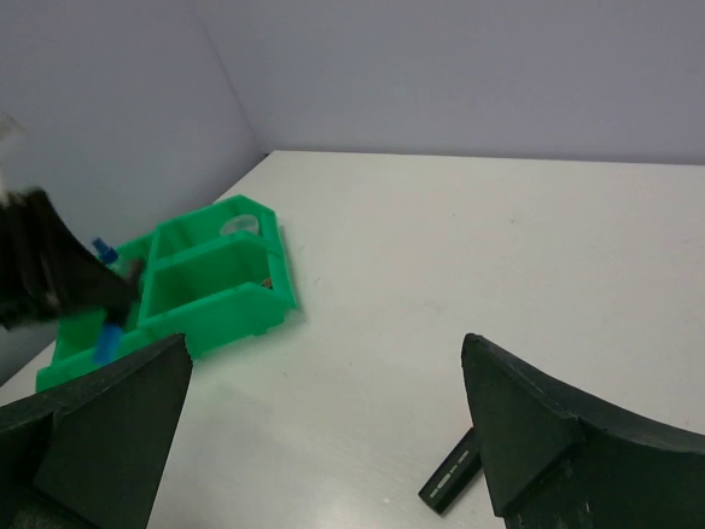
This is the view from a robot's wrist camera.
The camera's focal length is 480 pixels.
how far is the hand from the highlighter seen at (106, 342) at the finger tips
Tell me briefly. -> Close to 31.4 centimeters.
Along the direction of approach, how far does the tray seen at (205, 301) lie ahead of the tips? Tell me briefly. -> 25.5 centimeters ahead.
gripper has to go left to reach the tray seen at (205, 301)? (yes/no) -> Yes
